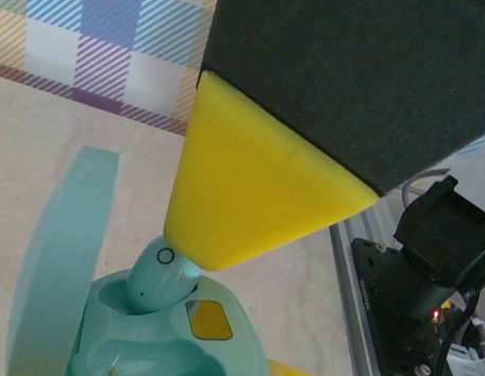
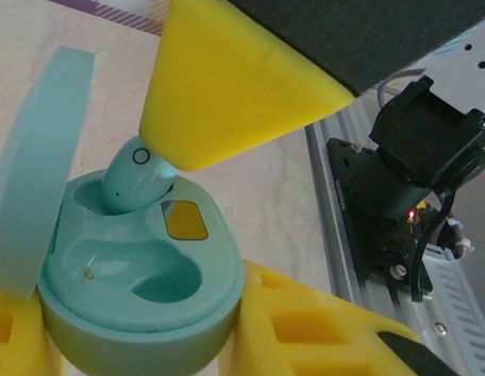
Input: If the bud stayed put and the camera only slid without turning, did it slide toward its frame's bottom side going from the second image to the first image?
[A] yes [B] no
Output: B
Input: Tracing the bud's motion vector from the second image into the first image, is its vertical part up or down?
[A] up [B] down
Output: B
